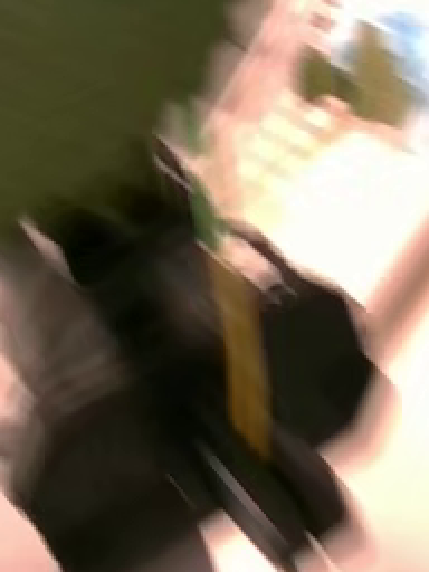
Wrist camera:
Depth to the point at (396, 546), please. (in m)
Maybe 0.534 m.
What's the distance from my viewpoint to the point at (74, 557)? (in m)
Approximately 0.269 m.
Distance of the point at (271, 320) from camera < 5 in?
No
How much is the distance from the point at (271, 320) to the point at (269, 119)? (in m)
They're about 0.568 m apart.
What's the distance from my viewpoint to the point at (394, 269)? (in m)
It's roughly 0.604 m from the lens.
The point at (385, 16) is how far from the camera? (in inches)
Maybe 30.9 in.
